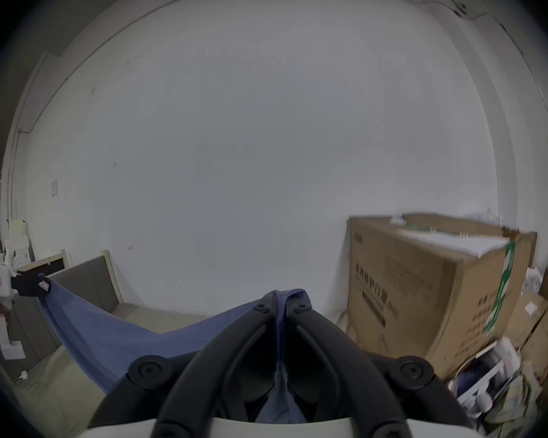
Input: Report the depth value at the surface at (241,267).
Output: 87.1 cm or so.
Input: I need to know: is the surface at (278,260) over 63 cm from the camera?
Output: yes
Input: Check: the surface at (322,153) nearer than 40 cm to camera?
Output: no
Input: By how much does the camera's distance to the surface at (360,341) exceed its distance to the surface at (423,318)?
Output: 33.4 cm.
